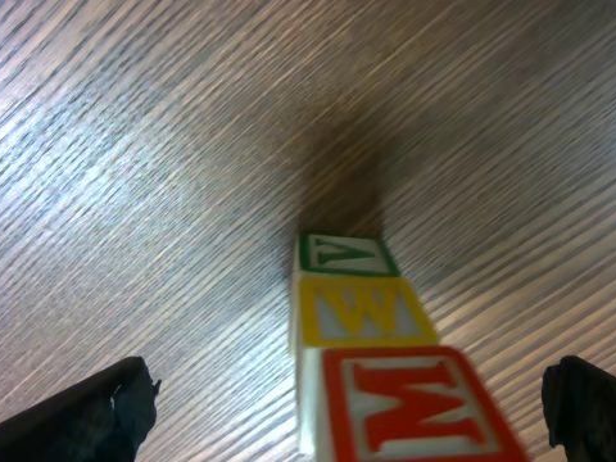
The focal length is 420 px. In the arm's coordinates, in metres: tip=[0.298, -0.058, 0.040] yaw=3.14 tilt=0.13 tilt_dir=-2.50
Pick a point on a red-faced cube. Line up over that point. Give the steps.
Red-faced cube: pixel (407, 411)
Going straight down, the gripper lands at: (336, 270)
Error right in the image ≈ 0.007 m
Error up in the image ≈ 0.014 m (measured in the arm's xy plane; from this camera angle, the point appears below the landing spot)
Image right, in the arm's axes = (cos(yaw), sin(yaw)) = (cos(3.14), sin(3.14)) = (-1.000, 0.002)
Image up, in the arm's axes = (-sin(yaw), cos(yaw)) = (-0.002, -1.000)
Move = error right × image right + error up × image up = 0.007 × (-1.000, 0.002) + 0.014 × (-0.002, -1.000) = (-0.007, -0.014) m
Goal = tip + move = (0.298, -0.058) + (-0.007, -0.014) = (0.291, -0.072) m
Length of the move = √((-0.007)² + (-0.014)²) = 0.016 m
Lined up before the move (within 0.02 m)? 0.016 < 0.02, so yes
